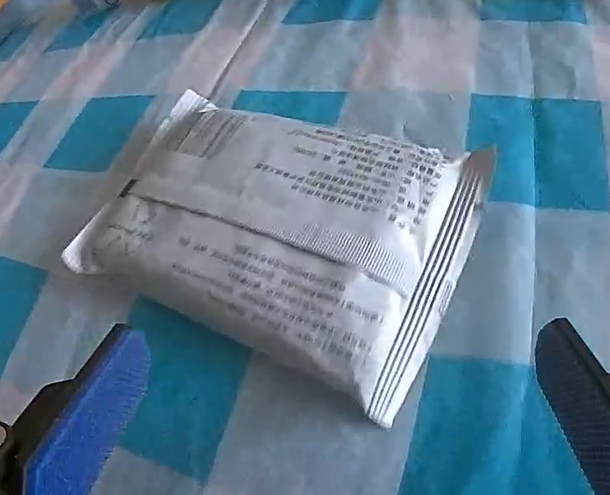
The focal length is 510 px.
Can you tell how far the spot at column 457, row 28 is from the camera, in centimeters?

22.7

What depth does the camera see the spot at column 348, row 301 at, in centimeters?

14.8

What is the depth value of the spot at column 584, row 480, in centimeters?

11.5

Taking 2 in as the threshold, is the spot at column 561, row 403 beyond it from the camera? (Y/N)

Y.

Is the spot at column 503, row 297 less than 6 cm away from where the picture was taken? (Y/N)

N.

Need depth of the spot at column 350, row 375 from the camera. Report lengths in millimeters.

141

